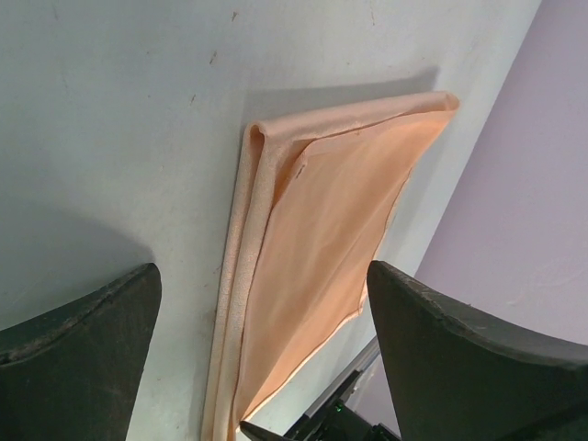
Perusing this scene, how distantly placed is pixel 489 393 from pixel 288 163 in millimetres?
127

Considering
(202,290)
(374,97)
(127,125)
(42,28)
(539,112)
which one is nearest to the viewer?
(42,28)

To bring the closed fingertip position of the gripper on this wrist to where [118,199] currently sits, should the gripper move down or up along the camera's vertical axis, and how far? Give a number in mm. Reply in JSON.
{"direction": "up", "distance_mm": 25}

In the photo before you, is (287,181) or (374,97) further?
(374,97)

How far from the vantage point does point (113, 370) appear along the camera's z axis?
0.11 metres

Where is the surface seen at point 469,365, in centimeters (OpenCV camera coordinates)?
(3.4, 2.8, 7.9)

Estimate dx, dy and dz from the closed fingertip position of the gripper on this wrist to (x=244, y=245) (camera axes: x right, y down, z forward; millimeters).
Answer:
(-9, -7, 33)

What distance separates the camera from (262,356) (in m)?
0.27

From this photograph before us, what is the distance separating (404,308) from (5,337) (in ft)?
0.32

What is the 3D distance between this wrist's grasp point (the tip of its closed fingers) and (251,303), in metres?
0.07

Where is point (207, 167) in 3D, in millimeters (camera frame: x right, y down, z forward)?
(-33, -20, 147)

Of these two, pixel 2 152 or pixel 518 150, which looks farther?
pixel 518 150

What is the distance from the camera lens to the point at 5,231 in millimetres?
93

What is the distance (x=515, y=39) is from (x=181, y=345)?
58.9 cm

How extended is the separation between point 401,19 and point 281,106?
115 millimetres

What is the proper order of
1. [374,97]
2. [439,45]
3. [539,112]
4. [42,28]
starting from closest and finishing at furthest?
[42,28] → [374,97] → [439,45] → [539,112]

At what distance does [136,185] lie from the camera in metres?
0.12

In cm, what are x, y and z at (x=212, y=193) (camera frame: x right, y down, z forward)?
(-3.3, -1.1, 15.7)

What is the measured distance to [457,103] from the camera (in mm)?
323

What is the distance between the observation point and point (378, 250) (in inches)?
16.63

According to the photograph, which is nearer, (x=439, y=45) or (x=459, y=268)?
(x=439, y=45)

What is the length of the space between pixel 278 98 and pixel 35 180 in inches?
4.01

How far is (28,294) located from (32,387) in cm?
4.6

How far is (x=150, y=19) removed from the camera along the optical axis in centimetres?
10.3

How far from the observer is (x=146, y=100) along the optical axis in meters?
0.11

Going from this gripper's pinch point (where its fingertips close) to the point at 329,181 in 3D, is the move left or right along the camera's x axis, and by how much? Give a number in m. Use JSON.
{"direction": "right", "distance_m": 0.033}

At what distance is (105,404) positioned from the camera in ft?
0.34
